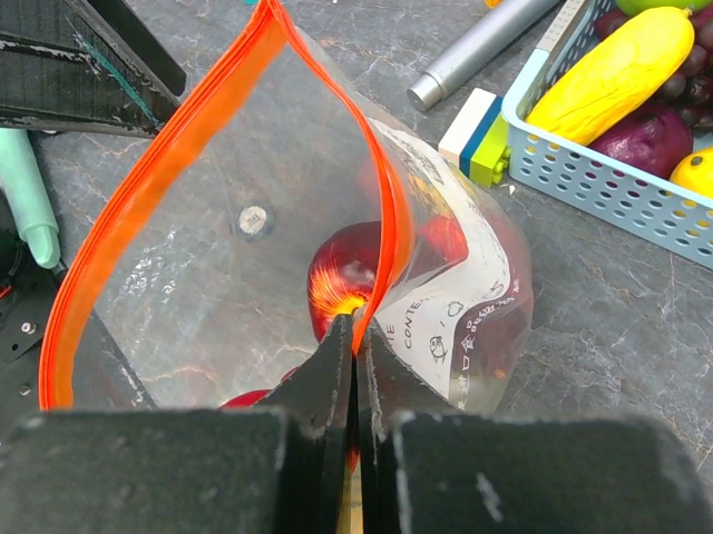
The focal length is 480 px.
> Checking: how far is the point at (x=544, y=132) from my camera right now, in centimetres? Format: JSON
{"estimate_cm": 31.3}
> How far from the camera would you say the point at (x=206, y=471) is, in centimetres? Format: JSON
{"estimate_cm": 3.2}
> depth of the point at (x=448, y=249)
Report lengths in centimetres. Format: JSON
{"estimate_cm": 16.1}
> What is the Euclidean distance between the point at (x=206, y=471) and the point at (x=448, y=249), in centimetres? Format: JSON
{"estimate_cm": 13.7}
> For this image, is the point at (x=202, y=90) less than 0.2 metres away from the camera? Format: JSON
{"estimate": true}
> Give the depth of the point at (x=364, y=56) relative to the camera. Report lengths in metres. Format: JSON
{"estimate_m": 0.472}
